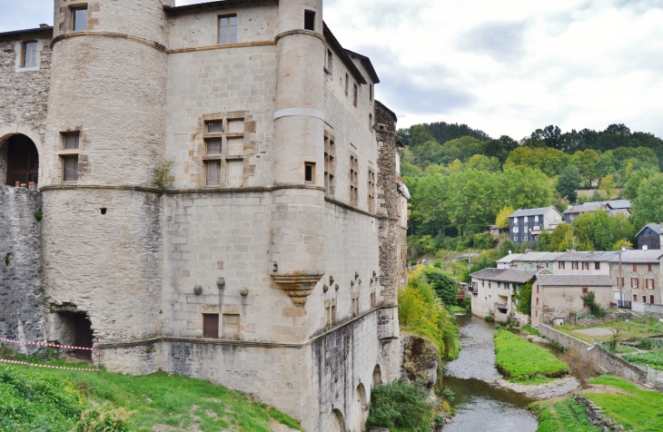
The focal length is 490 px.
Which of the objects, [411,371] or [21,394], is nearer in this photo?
[21,394]

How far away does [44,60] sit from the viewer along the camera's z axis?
16.5 metres

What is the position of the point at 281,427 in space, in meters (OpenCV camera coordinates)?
(-1.40, 5.86, 13.52)

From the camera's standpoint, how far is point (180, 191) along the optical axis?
15.4 m

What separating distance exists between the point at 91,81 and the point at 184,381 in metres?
9.41

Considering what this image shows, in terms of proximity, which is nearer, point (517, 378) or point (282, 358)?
point (282, 358)

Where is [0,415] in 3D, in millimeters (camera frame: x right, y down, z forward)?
(-5743, 3458, 8453)

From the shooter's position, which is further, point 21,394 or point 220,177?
point 220,177

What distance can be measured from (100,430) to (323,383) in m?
8.19

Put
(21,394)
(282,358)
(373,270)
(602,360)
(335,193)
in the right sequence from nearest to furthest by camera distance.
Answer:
(21,394) → (282,358) → (335,193) → (373,270) → (602,360)

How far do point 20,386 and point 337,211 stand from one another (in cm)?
1094

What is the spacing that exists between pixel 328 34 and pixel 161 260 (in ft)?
30.3

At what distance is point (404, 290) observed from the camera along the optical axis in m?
31.2

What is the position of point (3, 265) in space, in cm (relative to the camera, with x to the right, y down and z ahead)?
(-944, 142, 1402)

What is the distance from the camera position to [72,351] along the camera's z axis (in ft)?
49.1

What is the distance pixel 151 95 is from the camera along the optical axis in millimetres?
15336

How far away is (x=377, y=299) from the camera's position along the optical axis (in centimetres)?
2503

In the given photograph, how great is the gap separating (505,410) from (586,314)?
22.5 metres

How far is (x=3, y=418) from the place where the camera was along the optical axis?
8.38m

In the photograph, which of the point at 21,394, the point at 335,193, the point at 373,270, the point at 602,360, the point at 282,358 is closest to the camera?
the point at 21,394

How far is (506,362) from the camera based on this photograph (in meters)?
37.8

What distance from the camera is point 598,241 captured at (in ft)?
221

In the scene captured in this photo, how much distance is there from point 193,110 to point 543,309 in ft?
141
